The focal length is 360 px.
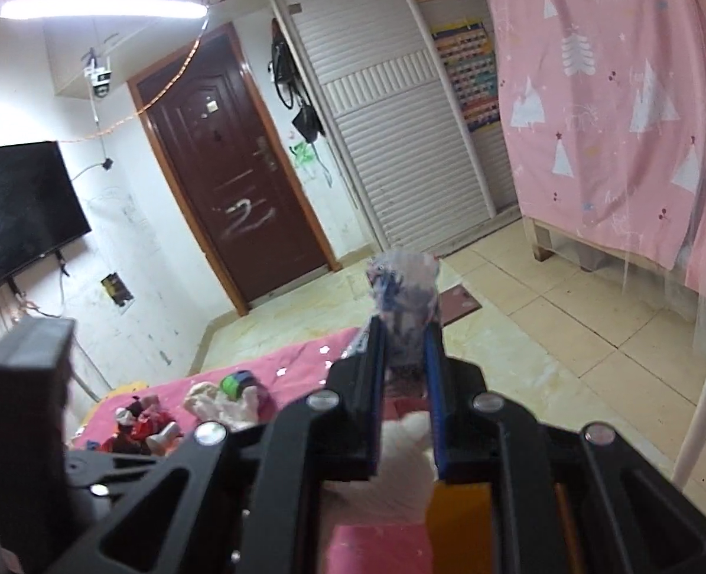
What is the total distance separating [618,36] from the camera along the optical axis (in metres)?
0.695

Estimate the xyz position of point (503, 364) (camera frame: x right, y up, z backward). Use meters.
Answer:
(0.553, -0.301, -1.260)

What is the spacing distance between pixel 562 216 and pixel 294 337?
1.611 m

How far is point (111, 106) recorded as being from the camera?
2072 millimetres

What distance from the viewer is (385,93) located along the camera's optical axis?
5.939ft

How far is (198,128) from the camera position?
7.658 ft

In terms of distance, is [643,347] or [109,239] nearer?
[643,347]

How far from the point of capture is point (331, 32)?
1641 millimetres

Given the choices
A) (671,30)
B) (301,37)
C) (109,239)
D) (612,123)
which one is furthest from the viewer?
(109,239)

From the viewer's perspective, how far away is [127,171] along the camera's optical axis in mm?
2293

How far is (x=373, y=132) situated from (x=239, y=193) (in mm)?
1177

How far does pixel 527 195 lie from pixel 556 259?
394 millimetres

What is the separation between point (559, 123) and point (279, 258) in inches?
85.27

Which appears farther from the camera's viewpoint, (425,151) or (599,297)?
(425,151)

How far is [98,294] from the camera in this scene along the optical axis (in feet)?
5.279

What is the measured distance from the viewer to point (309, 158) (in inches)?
97.16

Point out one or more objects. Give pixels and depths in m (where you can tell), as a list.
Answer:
- tiled floor (543,323): 1.322 m
- brown door (230,188): 2.533 m
- wall TV (7,210)
- white wardrobe (390,122): 1.875 m

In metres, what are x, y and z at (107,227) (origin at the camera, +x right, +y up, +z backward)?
(-1.563, 0.314, -1.893)
